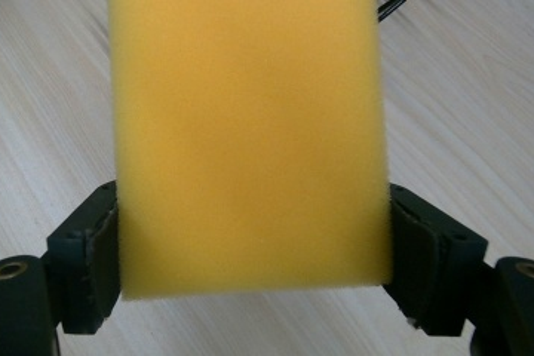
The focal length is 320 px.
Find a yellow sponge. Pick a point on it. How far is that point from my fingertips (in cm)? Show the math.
Where the fingertips would meet: at (245, 196), depth: about 11.2 cm
Yellow sponge: at (252, 177), depth: about 7.9 cm
Forward = object depth - fingertip depth = 7.9 - 11.2 = -3.3 cm
Right of the fingertips: about -0.1 cm
Down from the fingertips: about -0.7 cm
Straight-line distance = sqrt(forward^2 + right^2 + down^2) = sqrt((-3.3)^2 + (-0.1)^2 + (-0.7)^2) = 3.4 cm
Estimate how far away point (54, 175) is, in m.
0.214
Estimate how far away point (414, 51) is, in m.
0.244
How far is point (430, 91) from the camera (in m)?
0.236
